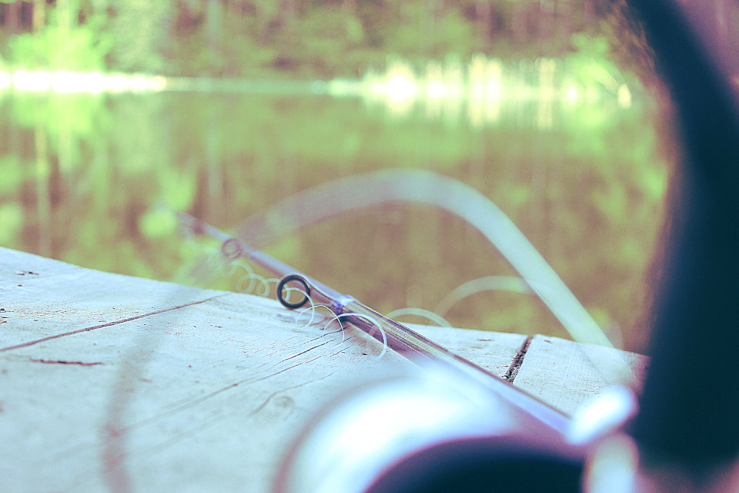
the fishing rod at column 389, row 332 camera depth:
30.7 cm
